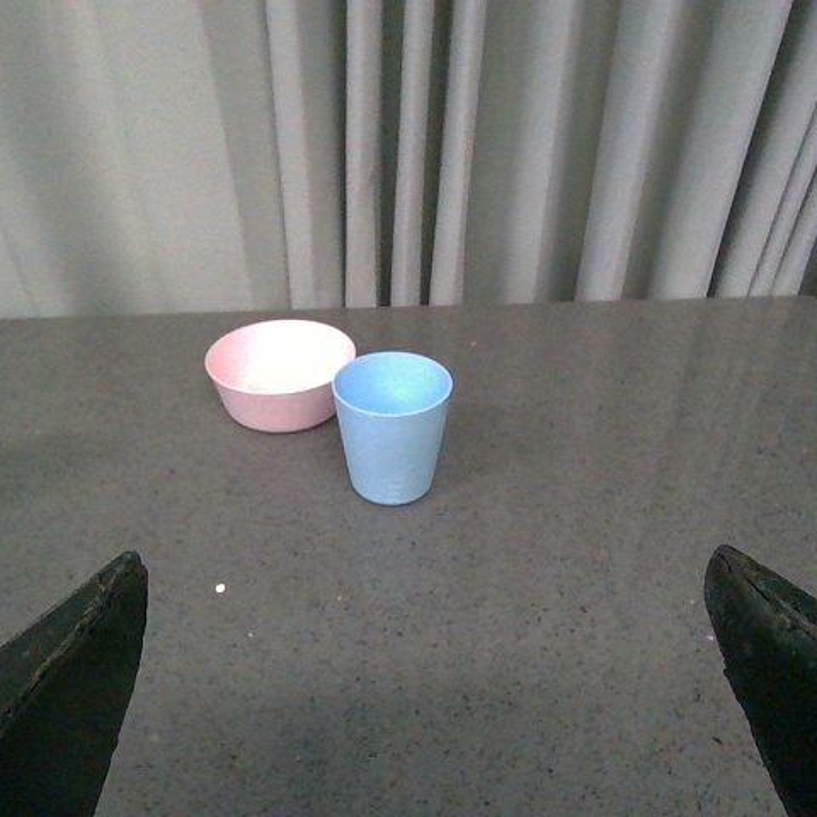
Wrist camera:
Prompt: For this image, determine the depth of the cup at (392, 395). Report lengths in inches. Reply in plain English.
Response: From the viewpoint of this photo, the cup at (392, 395) is 18.5 in away.

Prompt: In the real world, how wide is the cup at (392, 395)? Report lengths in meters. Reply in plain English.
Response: To fit around the cup at (392, 395), the fingers should spread 0.064 m.

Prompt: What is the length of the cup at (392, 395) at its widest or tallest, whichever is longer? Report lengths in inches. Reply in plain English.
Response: The estimate for the length of the cup at (392, 395) is 4.0 in.

